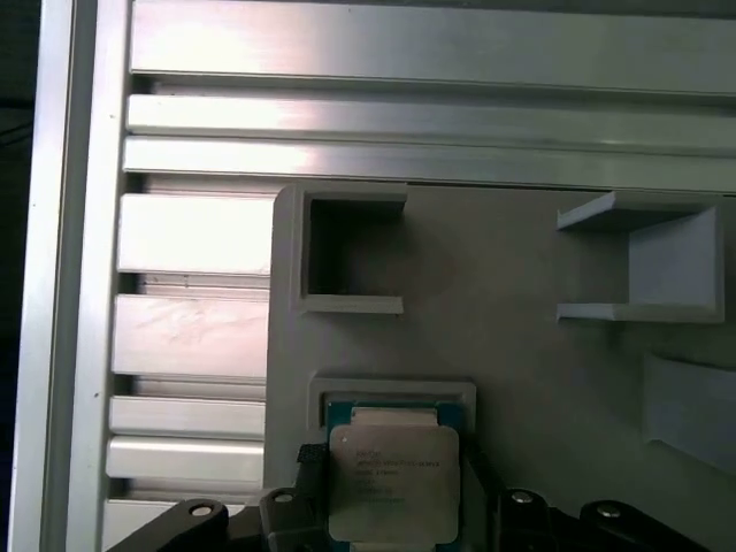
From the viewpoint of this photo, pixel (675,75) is 7.1in away.
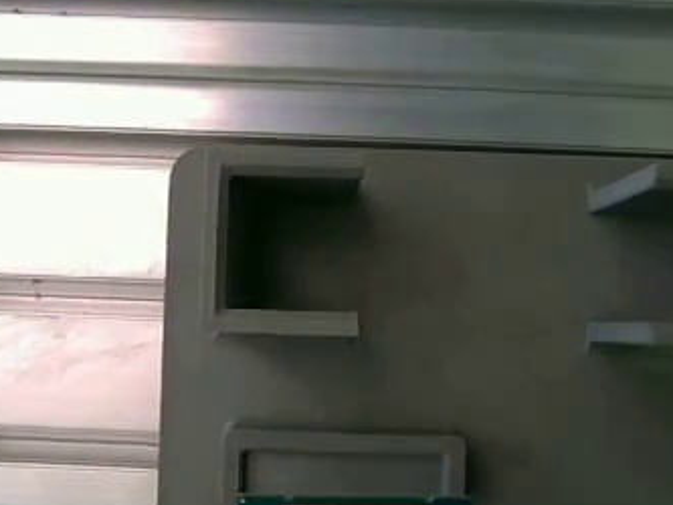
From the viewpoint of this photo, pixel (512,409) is 8.0in away.
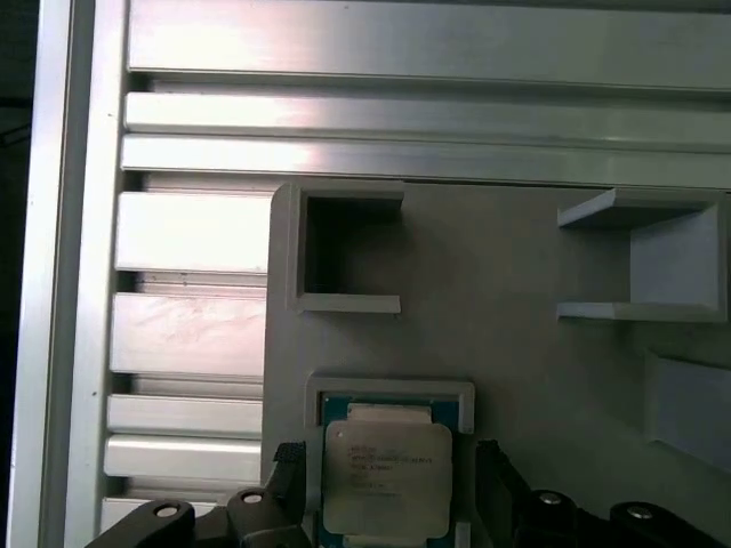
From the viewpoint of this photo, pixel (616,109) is 7.0in away.
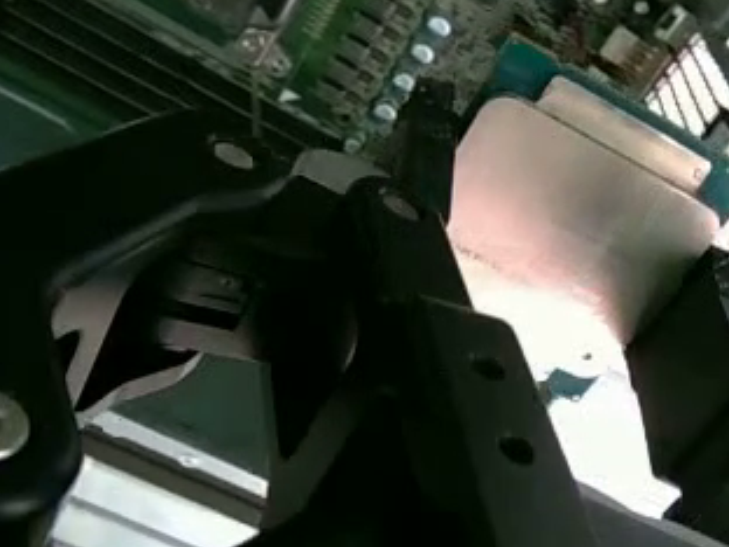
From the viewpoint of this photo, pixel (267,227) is 4.2in away.
